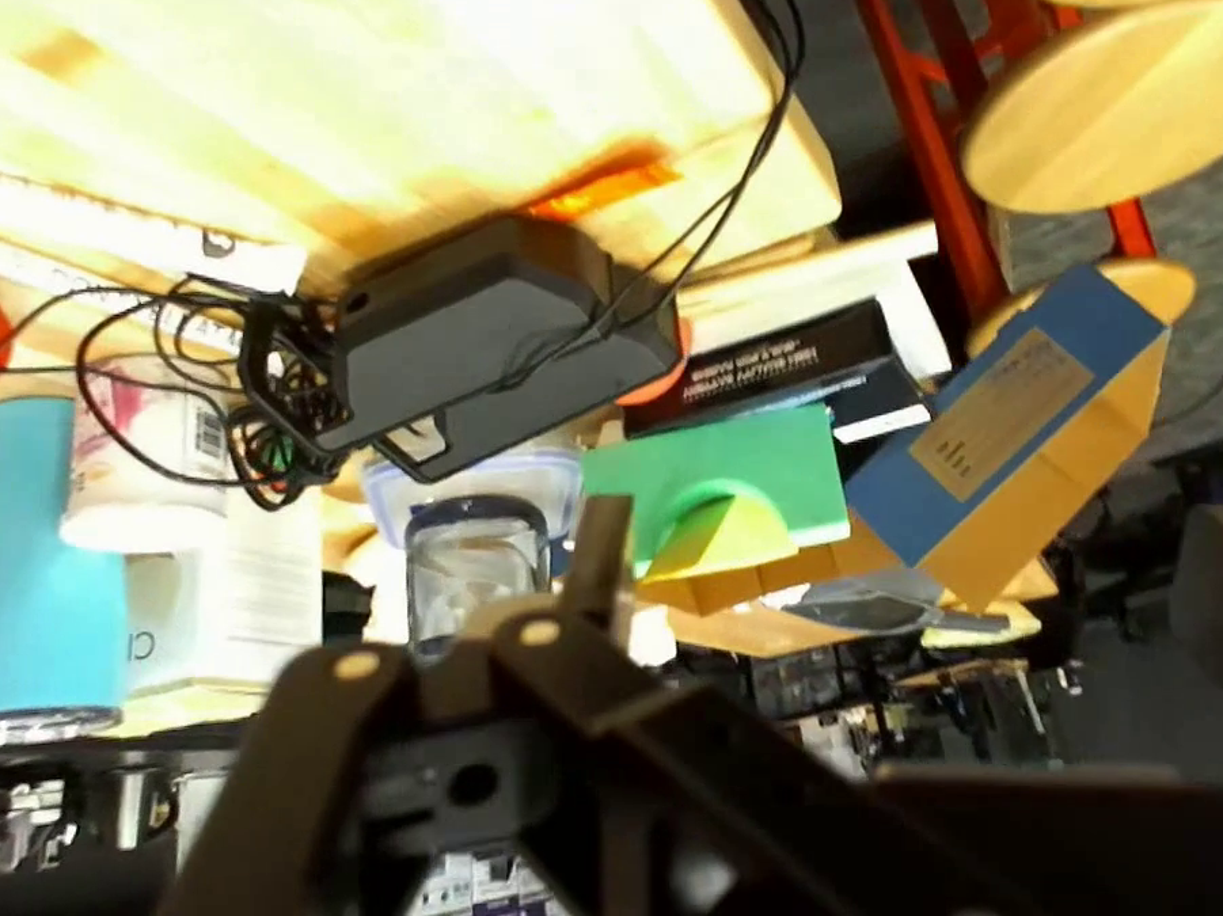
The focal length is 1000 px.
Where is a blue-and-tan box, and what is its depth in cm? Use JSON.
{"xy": [972, 486], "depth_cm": 64.8}
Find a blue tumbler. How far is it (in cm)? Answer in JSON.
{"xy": [30, 633], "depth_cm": 51.2}
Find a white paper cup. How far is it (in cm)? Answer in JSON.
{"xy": [133, 510], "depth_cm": 50.1}
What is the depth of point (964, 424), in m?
0.67
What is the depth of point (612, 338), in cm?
47.7
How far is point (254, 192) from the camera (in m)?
0.41
